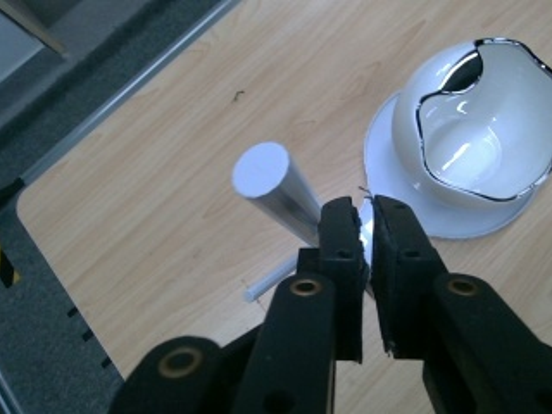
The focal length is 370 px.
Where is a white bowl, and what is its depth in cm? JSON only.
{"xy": [480, 114], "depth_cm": 35.4}
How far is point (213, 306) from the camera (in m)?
0.362
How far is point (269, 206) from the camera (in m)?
0.118
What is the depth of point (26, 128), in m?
1.153
